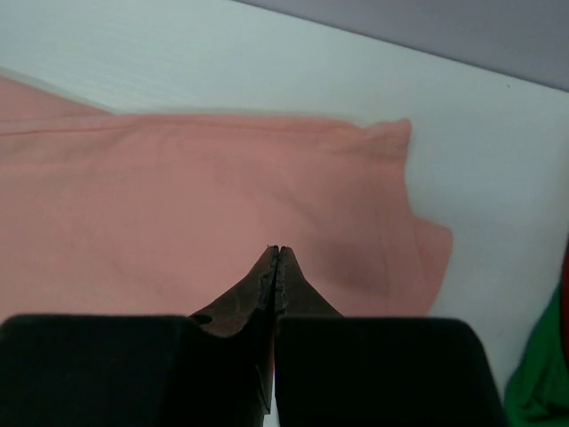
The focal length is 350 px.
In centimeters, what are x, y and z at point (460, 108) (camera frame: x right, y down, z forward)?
(11.7, -7.2, 24.2)

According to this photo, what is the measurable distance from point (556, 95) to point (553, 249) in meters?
0.112

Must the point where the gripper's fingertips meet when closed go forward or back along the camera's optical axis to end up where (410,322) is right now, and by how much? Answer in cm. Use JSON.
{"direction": "back", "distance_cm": 11.6}

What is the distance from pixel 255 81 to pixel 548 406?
0.297 metres

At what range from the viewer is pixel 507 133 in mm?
247

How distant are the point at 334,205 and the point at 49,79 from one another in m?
0.191

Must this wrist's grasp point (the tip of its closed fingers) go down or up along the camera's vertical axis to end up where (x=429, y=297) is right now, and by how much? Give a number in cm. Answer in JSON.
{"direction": "down", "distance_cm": 4.1}

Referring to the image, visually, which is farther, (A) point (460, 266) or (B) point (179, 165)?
(A) point (460, 266)

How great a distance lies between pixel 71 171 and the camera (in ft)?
0.683

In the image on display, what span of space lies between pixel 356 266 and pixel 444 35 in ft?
0.544

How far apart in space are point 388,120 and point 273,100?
78 mm

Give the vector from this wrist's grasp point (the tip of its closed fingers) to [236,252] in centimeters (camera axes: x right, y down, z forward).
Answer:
(-3.0, 0.7, 7.5)

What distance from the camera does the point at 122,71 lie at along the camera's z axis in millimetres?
214

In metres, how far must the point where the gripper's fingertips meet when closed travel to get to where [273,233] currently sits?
0.078

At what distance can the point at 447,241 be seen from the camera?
0.799 ft

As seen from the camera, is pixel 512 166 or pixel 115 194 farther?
pixel 512 166

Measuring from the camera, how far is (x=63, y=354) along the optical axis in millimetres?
32

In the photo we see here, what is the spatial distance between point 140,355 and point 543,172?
0.979 feet

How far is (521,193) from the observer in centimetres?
25.0

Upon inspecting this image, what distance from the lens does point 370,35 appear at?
0.769 feet

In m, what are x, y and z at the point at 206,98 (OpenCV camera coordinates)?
(-0.054, -0.072, 0.220)

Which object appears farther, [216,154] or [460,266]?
[460,266]

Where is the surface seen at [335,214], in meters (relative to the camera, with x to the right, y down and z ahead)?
(0.029, 0.002, 0.232)

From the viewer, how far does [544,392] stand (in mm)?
240

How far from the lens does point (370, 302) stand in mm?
236
